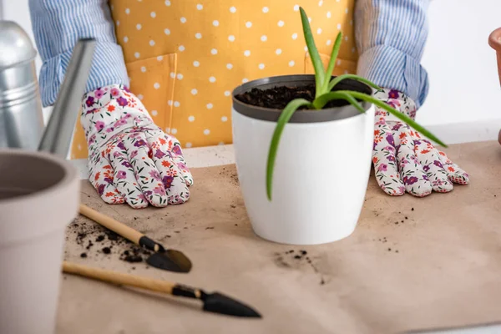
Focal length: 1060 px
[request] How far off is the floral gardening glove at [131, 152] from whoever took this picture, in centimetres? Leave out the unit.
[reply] 146.2
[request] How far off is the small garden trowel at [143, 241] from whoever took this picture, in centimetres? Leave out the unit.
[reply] 125.5
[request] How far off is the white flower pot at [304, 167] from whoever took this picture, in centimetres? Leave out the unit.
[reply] 122.3
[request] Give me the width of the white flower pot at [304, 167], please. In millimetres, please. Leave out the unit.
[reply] 197
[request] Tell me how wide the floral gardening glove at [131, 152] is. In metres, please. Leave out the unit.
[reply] 0.123
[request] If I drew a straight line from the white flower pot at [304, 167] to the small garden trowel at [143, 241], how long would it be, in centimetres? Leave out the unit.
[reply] 21.2
